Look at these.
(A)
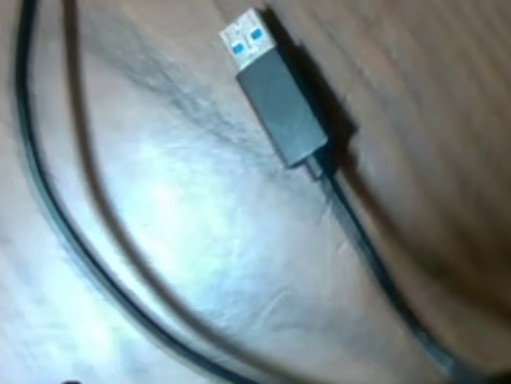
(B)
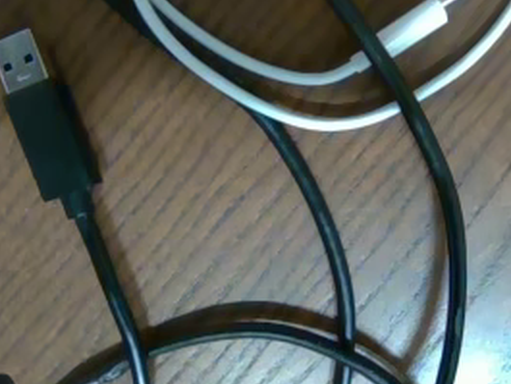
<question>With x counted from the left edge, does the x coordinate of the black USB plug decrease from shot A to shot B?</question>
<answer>Yes.</answer>
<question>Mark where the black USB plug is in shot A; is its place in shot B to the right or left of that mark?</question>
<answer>Left.</answer>
